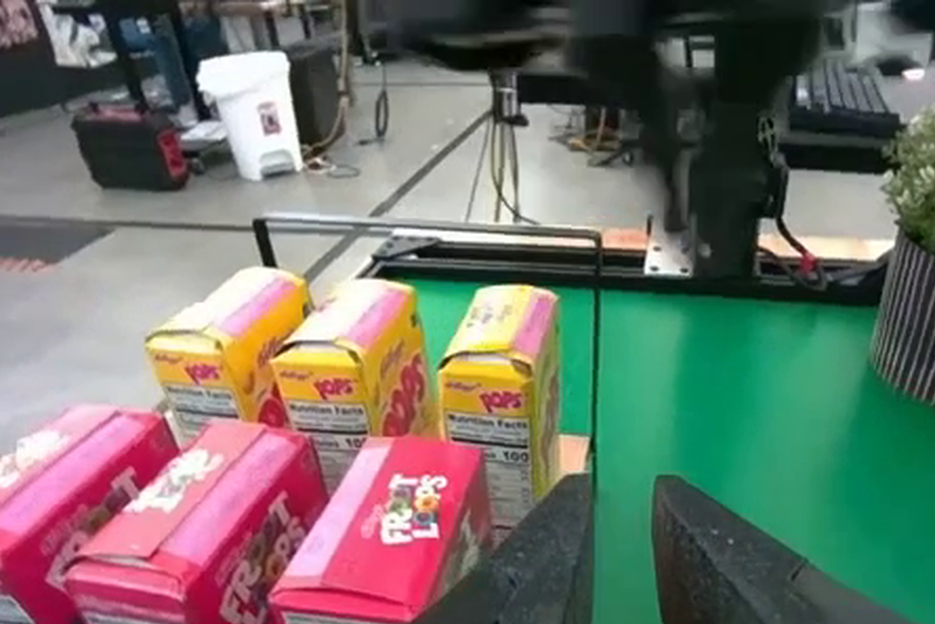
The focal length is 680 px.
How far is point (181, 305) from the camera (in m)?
2.63
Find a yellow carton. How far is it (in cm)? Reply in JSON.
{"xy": [501, 364], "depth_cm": 27.3}
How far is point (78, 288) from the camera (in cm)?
276.7
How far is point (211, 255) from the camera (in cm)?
302.5
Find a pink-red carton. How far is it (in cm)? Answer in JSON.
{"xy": [398, 538], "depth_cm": 19.4}
